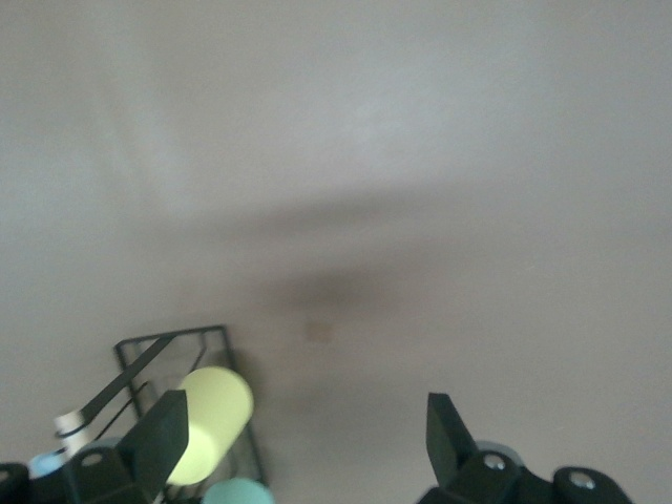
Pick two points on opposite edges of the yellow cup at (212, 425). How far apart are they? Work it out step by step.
True size ≈ 10.0 cm
Opposite edges: (206, 477), (220, 367)
Size in pixels = sqrt((220 - 206)^2 + (477 - 367)^2) = 111 px
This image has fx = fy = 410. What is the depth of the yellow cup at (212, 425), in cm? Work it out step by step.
Depth = focal length * true size / size in pixels = 410 * 10.0 / 111 = 36.9 cm
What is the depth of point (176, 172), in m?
0.427
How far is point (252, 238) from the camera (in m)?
0.438
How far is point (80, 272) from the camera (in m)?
0.457
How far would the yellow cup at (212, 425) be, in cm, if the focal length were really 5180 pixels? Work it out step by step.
Depth = focal length * true size / size in pixels = 5180 * 10.0 / 111 = 466.7 cm
